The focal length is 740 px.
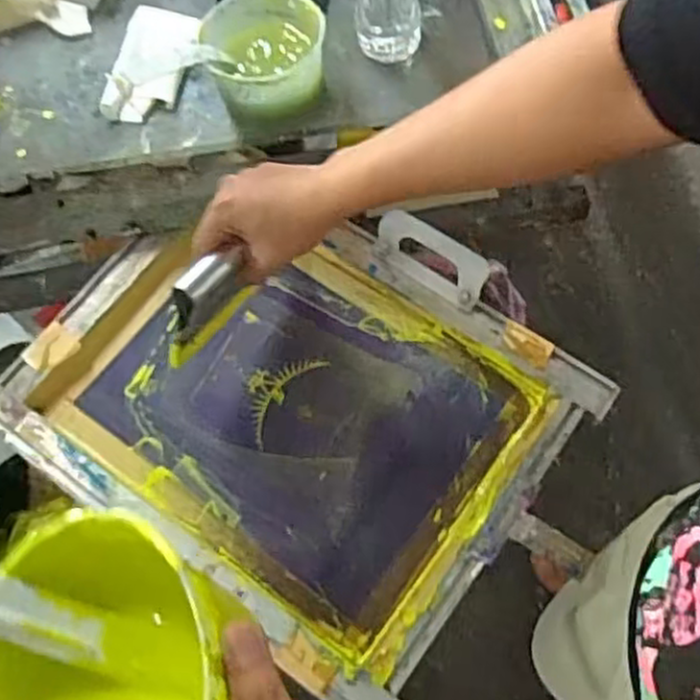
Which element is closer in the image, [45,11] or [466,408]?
[466,408]

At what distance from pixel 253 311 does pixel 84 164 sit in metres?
0.211

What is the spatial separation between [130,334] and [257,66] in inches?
11.60

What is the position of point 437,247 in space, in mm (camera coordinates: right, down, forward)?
(85, -99, 718)

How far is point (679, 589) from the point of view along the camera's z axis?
1.197ft

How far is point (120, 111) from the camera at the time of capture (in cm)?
74.3

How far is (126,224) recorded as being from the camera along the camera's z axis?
30.57 inches

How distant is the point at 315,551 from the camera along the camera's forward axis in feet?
2.221

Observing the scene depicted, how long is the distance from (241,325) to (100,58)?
1.040 feet

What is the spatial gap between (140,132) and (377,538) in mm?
448

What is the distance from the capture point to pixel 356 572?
26.39 inches

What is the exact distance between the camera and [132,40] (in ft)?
2.574

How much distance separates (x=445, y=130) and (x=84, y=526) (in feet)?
1.052

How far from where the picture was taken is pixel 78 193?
766 millimetres

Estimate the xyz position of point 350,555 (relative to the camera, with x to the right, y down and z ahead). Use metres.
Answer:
(0.002, 0.187, 0.675)

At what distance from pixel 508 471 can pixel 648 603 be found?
0.820 feet

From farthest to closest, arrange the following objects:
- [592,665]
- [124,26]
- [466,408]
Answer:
[124,26] → [466,408] → [592,665]

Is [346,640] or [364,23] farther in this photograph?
[364,23]

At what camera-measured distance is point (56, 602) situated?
31.3 centimetres

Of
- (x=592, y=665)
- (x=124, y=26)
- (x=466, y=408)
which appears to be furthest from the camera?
(x=124, y=26)

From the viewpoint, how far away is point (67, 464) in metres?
0.704

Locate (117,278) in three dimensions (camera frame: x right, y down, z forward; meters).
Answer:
(-0.238, -0.072, 0.775)
